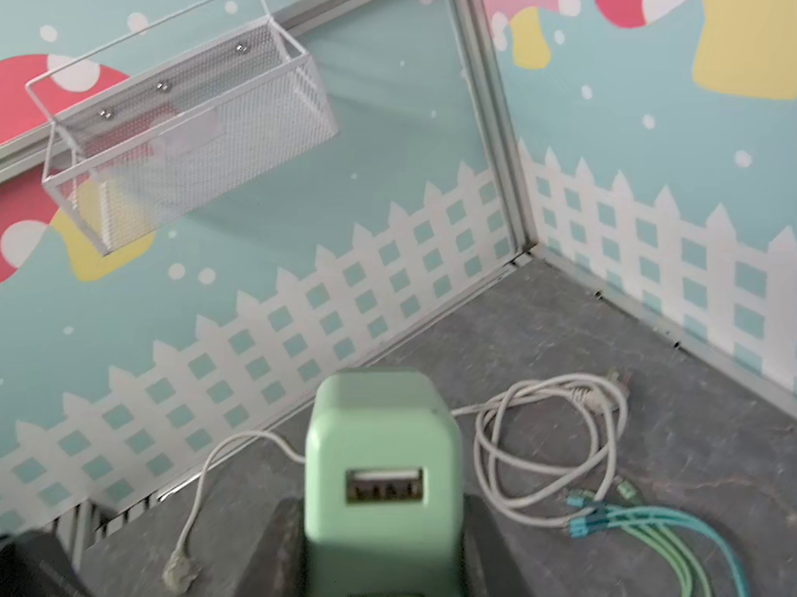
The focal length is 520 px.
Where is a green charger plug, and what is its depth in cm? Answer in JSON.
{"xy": [384, 480], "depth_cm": 8.3}
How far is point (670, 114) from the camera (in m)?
0.49
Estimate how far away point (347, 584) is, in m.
0.08
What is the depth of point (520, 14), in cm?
61.8
